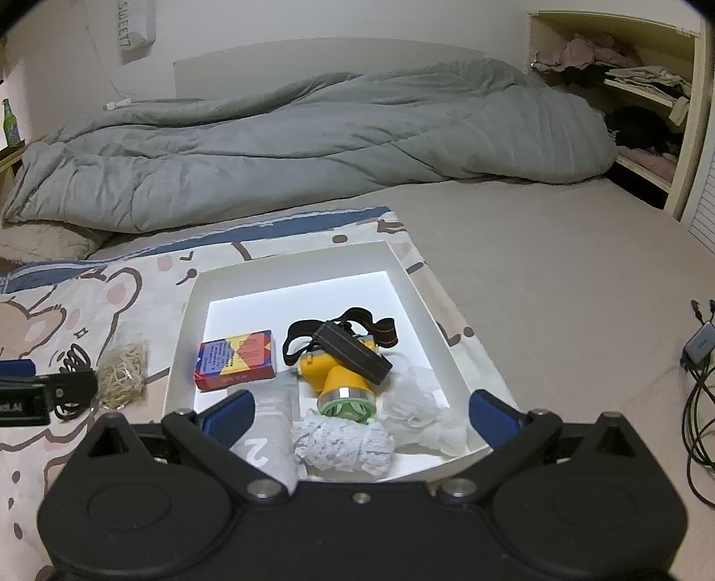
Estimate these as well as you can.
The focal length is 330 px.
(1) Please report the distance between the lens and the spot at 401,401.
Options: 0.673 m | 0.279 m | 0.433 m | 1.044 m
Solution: 0.279 m
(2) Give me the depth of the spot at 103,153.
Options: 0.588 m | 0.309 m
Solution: 0.588 m
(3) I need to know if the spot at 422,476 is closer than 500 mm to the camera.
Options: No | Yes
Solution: Yes
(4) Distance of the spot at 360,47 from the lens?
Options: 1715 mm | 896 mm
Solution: 896 mm
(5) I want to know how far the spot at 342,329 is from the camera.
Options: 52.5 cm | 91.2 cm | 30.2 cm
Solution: 30.2 cm
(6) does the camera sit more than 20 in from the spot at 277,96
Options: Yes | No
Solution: Yes
